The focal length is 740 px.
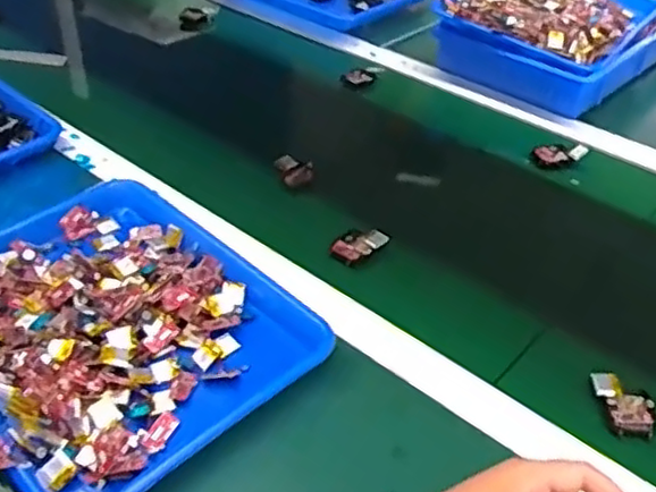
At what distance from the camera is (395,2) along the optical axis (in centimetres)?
112.5

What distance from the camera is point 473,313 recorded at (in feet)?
2.54

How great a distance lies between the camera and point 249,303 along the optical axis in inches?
25.59

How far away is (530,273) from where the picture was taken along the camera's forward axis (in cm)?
142.0

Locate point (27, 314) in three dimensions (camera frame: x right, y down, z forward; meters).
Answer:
(-0.247, 0.056, 0.628)

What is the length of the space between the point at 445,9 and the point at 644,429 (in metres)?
0.61

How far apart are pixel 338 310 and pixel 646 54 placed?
1.866ft

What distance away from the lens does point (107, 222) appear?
0.74 meters

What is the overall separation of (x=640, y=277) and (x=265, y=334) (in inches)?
36.52

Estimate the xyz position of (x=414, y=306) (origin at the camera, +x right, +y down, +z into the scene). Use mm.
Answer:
(89, 61, 757)

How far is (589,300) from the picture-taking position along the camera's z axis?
136.4 centimetres

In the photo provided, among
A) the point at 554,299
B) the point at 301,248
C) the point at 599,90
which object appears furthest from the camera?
the point at 554,299

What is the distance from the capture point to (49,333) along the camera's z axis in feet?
1.96

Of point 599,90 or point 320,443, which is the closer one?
point 320,443

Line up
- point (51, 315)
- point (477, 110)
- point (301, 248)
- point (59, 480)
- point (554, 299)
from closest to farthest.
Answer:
point (59, 480) → point (51, 315) → point (301, 248) → point (477, 110) → point (554, 299)

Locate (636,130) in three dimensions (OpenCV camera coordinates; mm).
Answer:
(446, -167, 1051)

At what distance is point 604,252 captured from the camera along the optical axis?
1.33 metres

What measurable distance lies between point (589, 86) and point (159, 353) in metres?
0.57

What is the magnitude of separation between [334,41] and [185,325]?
0.60 meters

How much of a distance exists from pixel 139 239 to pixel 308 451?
279mm

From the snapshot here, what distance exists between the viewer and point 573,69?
2.872ft

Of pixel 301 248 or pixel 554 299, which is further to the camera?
pixel 554 299

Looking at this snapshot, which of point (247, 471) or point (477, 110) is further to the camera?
point (477, 110)
